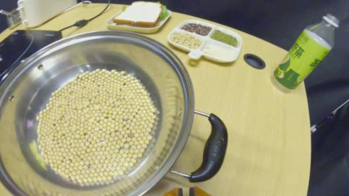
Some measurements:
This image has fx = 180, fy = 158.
When you look at this photo, can you tell me which of the two, the spot at (326,82) or the green bottle seen at (298,57), is positioned farther away from the camera that took it?
Answer:
The spot at (326,82).
Verify: the sandwich plate seen at (139,15) has smaller depth from the camera than the spot at (72,155).
Answer:
No.
Which of the spot at (271,75) and the spot at (242,145) is the camera farther from?
Answer:
The spot at (271,75).
Is the spot at (77,23) farther from the camera than the spot at (253,190)?
Answer:
Yes.
